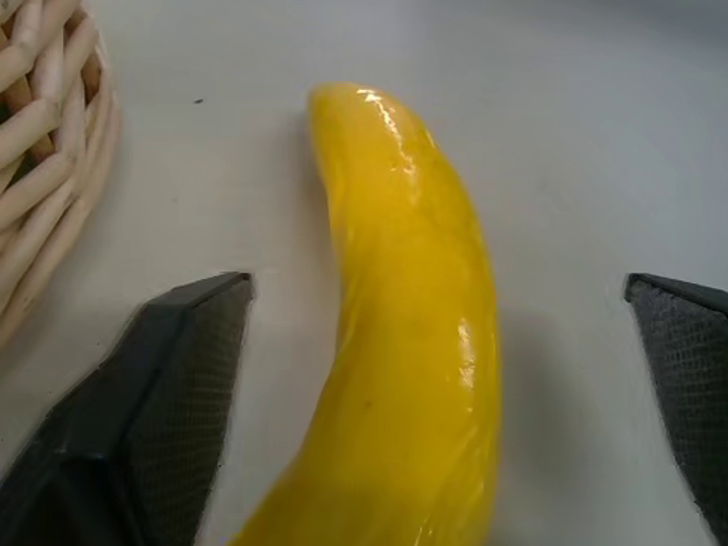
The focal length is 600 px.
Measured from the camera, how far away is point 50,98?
4.52 inches

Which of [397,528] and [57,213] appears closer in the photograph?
[397,528]

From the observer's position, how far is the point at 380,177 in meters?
0.122

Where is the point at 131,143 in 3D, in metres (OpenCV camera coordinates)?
(-0.061, -0.034, 0.157)

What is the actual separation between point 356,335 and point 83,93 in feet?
0.280

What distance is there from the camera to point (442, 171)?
12.7 cm

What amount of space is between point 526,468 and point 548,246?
0.057 metres

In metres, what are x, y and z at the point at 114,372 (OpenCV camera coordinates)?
(-0.028, 0.011, 0.069)

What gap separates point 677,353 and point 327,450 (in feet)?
0.177

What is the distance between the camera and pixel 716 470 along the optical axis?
0.076 m

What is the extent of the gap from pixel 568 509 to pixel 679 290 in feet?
0.139

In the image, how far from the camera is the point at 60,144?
0.123 meters

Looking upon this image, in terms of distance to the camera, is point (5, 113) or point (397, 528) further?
point (5, 113)

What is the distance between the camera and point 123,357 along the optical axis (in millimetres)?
71

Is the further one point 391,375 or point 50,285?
point 50,285

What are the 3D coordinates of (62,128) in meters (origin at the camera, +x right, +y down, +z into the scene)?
(-0.062, -0.030, 0.123)

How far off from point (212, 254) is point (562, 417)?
82 mm

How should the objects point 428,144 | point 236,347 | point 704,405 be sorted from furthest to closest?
point 428,144 → point 236,347 → point 704,405

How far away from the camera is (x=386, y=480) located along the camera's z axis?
84mm

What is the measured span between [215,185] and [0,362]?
0.203 ft

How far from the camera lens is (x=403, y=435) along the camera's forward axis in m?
0.088

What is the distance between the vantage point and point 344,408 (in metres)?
0.092

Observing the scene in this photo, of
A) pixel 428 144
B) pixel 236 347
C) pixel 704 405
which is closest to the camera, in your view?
pixel 704 405
